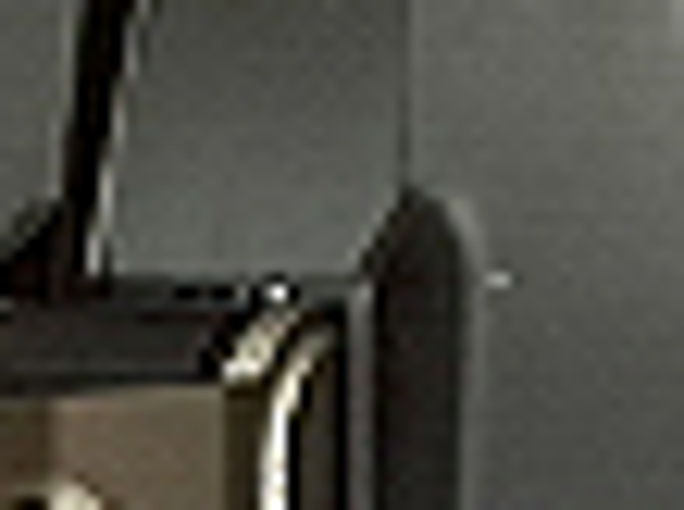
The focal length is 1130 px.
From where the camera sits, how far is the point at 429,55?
1.622 feet

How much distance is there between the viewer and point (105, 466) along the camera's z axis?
36.3 centimetres

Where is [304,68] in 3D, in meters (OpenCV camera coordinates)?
(-0.018, -0.095, 0.569)

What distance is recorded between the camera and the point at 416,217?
0.48m

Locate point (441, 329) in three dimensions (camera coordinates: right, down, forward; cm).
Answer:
(4.2, 3.1, 46.7)

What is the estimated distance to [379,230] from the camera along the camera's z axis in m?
0.47

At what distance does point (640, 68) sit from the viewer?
45.1 centimetres

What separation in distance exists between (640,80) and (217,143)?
22.9cm

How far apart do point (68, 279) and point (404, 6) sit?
0.22 m

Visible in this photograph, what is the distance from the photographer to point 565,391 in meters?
0.44

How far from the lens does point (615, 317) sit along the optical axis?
44.1cm

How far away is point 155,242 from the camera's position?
1.936ft

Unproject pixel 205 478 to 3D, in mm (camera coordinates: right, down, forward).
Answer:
(-46, 77, 391)

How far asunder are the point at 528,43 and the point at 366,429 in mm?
176

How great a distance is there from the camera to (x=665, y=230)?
437mm
